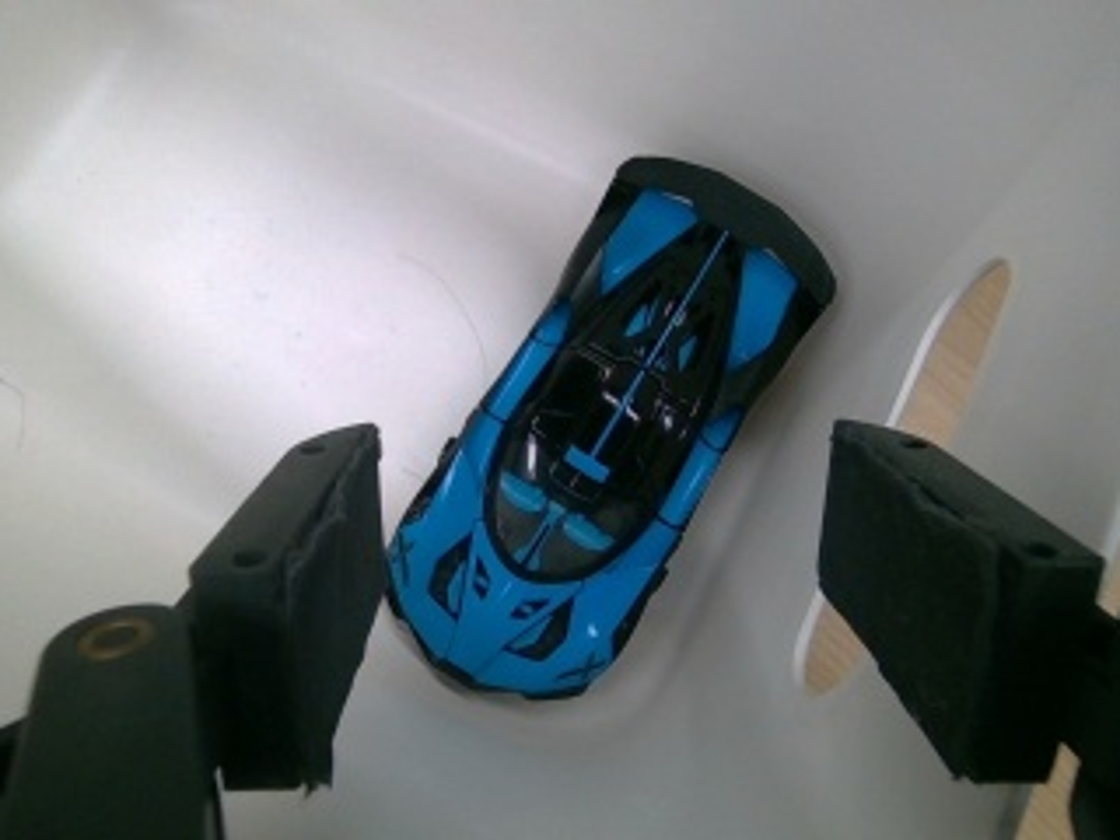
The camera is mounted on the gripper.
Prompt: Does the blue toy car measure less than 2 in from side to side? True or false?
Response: False

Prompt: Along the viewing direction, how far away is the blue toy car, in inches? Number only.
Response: 7.8

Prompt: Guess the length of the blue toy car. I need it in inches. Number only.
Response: 6.0

